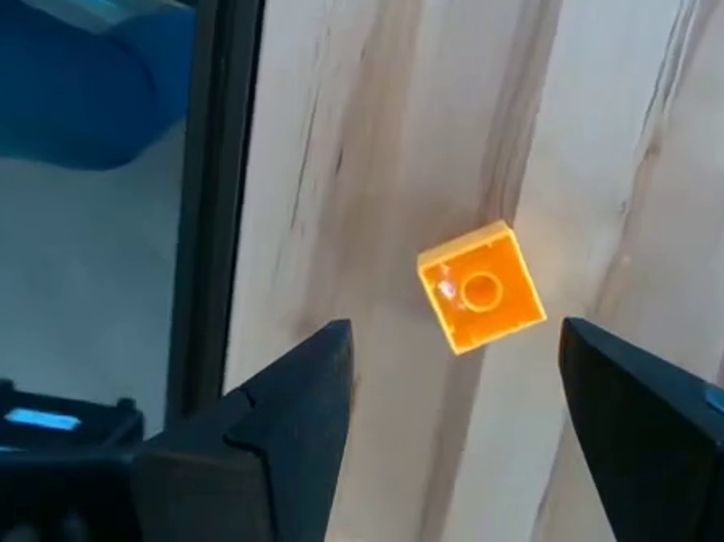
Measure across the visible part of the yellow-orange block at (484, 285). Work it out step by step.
Real span ≈ 3.2 cm
Endpoints: (433, 306), (526, 268)
Span in pixels = √((526 - 433)² + (306 - 268)²) = 100 px
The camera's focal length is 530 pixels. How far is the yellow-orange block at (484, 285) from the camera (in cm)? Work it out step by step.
Distance = focal length · real span / span in pixels = 530 · 3.2 / 100 = 17.0 cm
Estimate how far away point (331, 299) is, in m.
0.19
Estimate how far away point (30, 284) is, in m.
0.79
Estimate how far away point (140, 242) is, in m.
0.76
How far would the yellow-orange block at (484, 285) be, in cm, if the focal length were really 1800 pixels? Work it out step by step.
Distance = focal length · real span / span in pixels = 1800 · 3.2 / 100 = 57.6 cm
